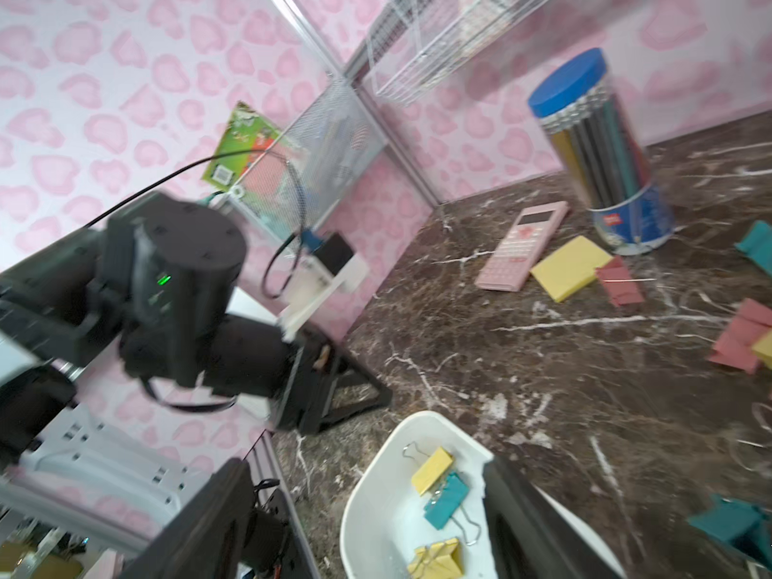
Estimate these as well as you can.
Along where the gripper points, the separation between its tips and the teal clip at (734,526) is 1.7 inches.
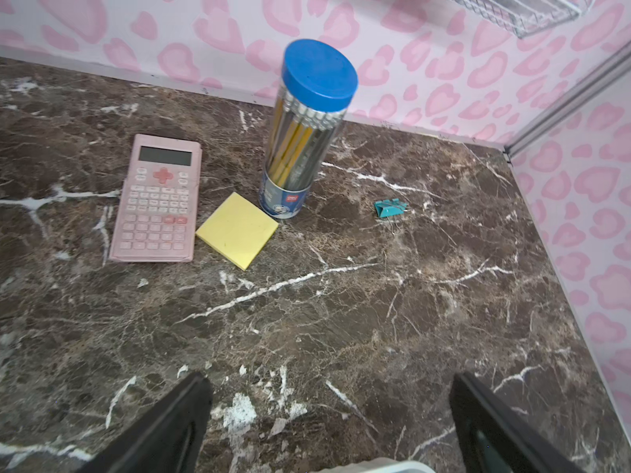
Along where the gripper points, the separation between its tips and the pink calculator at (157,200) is 9.7 inches.
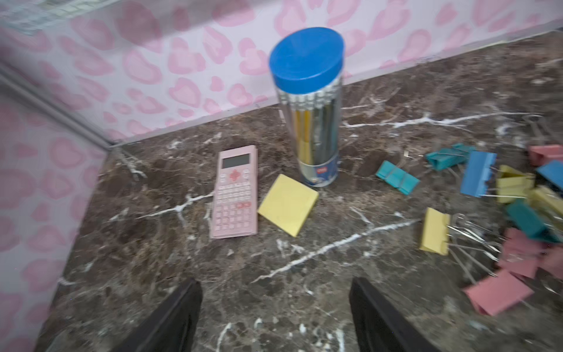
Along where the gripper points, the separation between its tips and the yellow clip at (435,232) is 5.2 inches.
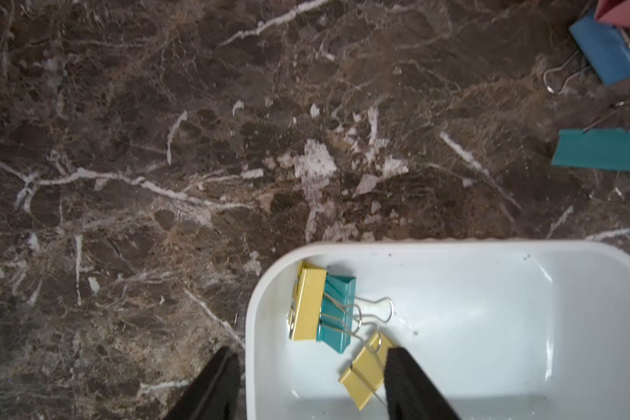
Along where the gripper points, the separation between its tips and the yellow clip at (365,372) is 3.2 inches.
